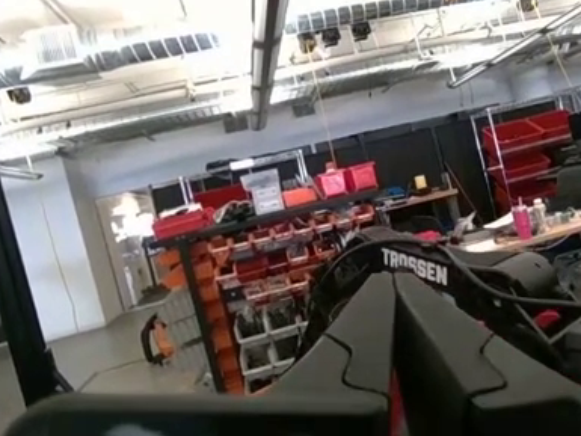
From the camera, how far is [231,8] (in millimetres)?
3589

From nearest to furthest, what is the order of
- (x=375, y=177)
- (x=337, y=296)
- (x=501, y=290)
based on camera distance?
(x=501, y=290) < (x=337, y=296) < (x=375, y=177)

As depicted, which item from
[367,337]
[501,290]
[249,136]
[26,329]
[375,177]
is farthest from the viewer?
[249,136]

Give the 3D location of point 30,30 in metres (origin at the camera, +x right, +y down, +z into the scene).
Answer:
(-1.798, -1.308, 3.557)

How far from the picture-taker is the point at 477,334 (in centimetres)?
7.0

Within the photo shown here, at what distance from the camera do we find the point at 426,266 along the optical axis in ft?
1.581

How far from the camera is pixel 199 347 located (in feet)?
8.661

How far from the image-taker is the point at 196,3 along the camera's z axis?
3.606 m

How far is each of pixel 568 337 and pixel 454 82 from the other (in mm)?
4959

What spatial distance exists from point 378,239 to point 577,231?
2170mm

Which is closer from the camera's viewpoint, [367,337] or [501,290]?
[367,337]

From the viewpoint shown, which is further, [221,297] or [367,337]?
[221,297]

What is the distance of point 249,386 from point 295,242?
72.0 cm

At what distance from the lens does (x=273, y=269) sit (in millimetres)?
2414

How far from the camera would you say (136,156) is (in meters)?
5.013

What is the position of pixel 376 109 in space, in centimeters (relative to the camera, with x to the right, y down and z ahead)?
(89.3, -111.9, 493.7)

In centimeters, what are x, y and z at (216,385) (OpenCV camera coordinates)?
(-36.7, 84.9, 253.5)

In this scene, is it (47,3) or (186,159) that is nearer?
(47,3)

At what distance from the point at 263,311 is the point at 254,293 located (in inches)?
3.87

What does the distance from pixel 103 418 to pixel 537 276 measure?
0.452 meters

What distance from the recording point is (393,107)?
16.166 ft

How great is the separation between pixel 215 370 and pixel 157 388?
1.197 metres

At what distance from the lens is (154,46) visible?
3.547 metres
